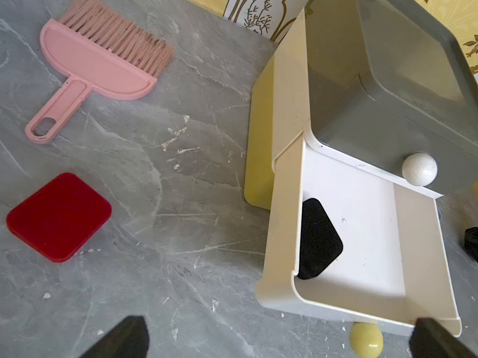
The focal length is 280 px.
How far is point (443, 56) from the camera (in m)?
0.332
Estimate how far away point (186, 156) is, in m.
0.345
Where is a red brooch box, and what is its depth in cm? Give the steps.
Position in the image: (59, 216)
Edge pixels: (35, 193), (86, 242)
Size in pixels = √((86 - 35)² + (242 - 193)²) = 71 px
Actual size ≈ 5.7 cm
Distance from the camera = focal length × actual size / size in pixels = 280 × 5.7 / 71 = 22.5 cm
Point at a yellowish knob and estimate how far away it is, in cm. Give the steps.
Position in the image: (365, 339)
Edge pixels: (349, 341), (383, 341)
Size in pixels = 383 - 349 = 34 px
Actual size ≈ 2.9 cm
Distance from the camera = focal length × actual size / size in pixels = 280 × 2.9 / 34 = 23.9 cm
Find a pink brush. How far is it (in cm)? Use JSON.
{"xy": [104, 57], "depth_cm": 33.2}
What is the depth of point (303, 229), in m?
0.263
